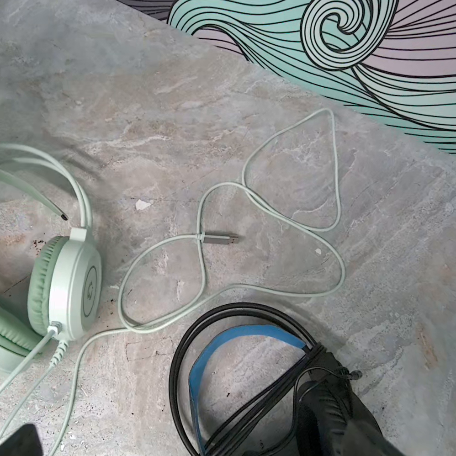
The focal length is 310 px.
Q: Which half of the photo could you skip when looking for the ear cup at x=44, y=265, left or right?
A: Right.
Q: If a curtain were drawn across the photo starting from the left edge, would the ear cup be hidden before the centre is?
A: Yes.
